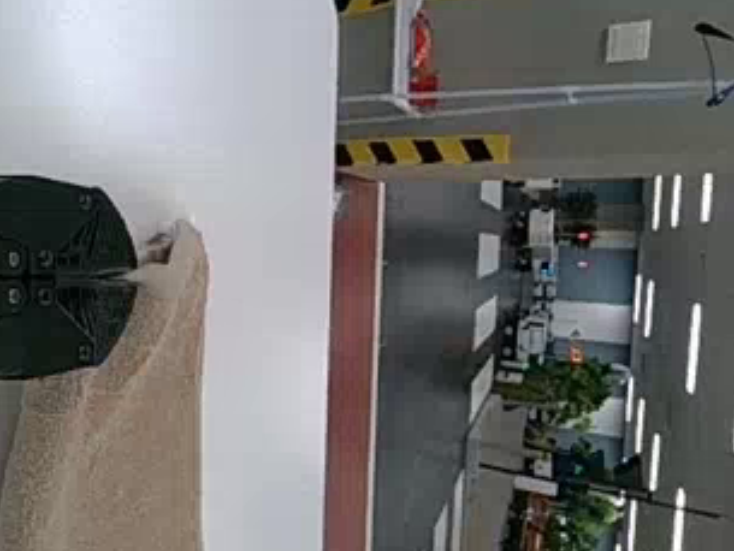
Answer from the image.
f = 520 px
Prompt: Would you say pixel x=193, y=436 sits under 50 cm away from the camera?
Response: yes

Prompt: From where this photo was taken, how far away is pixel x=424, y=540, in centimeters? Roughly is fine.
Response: approx. 490 cm

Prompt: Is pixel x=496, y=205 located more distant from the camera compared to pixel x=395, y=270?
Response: yes

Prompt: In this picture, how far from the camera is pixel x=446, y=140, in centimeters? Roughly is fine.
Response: approx. 208 cm

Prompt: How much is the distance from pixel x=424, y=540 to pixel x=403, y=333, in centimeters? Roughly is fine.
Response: approx. 227 cm

